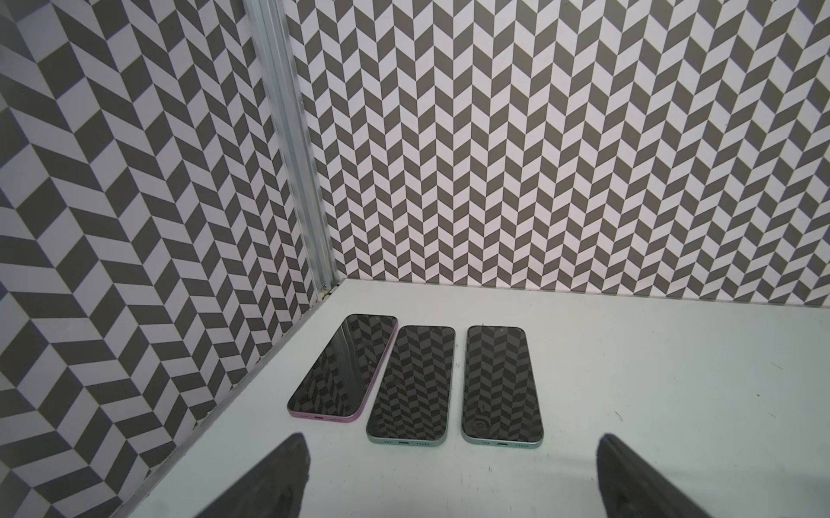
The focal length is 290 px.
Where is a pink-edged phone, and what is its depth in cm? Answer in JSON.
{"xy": [330, 396], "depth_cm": 28.3}
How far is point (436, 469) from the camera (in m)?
0.232
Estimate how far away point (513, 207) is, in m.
0.456
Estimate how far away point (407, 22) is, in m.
0.369
